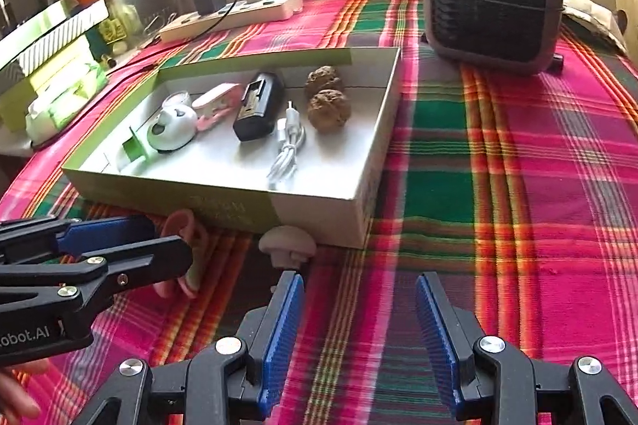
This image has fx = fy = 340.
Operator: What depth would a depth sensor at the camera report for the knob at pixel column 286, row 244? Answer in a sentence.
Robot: The knob at pixel column 286, row 244 has a depth from the camera of 14.0 centimeters.
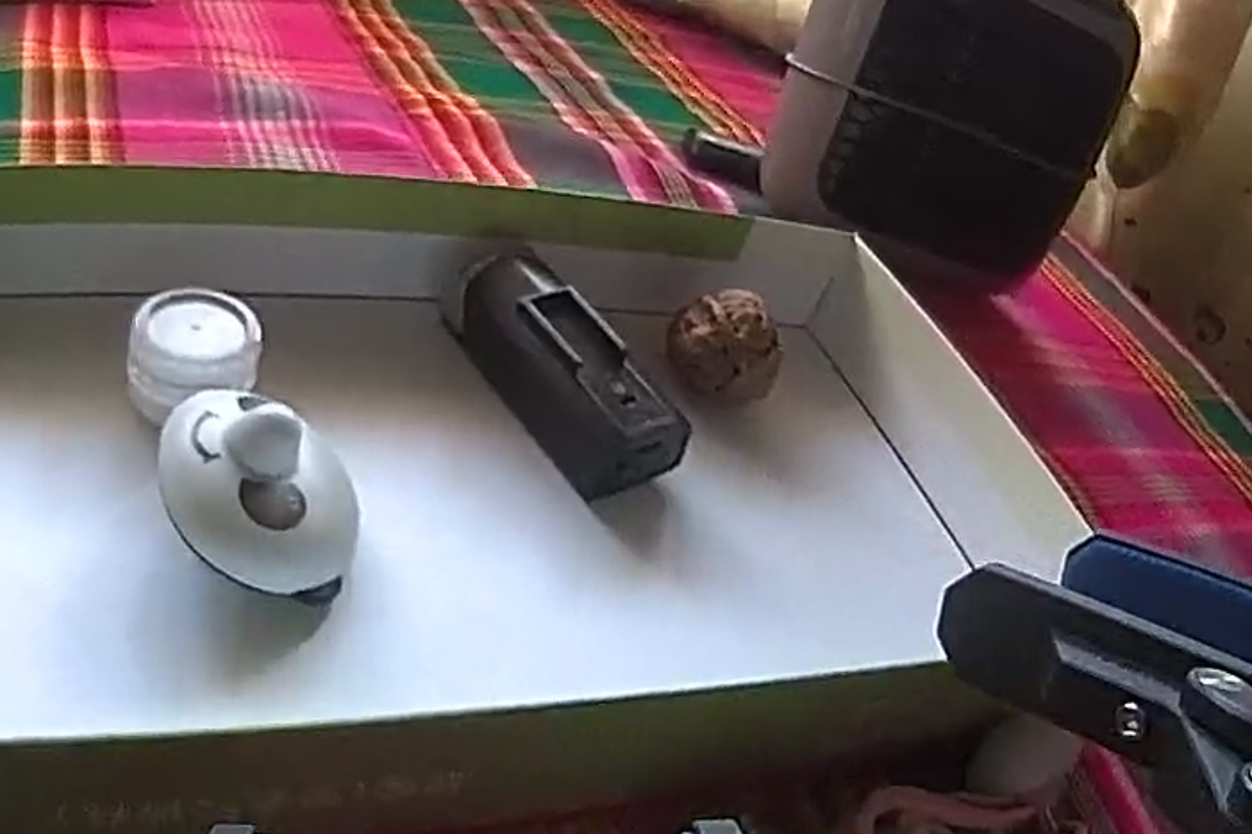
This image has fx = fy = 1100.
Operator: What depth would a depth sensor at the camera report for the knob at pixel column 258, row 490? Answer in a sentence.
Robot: The knob at pixel column 258, row 490 has a depth from the camera of 18.5 centimeters.
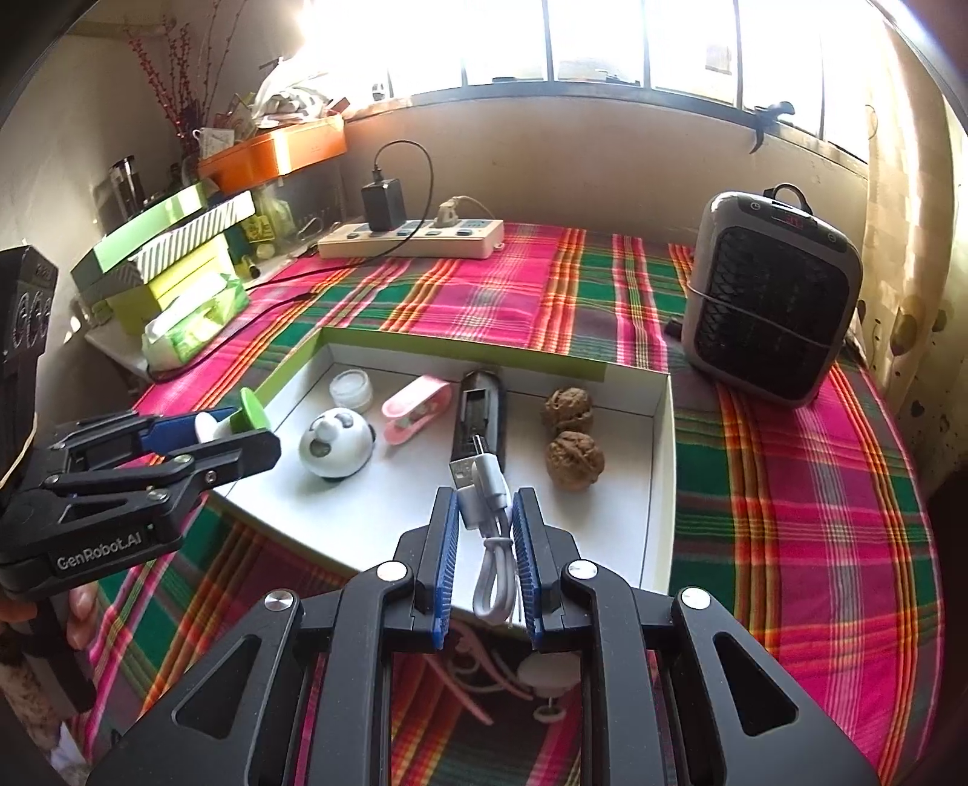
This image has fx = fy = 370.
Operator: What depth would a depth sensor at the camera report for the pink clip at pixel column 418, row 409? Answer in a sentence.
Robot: The pink clip at pixel column 418, row 409 has a depth from the camera of 21.2 centimeters.
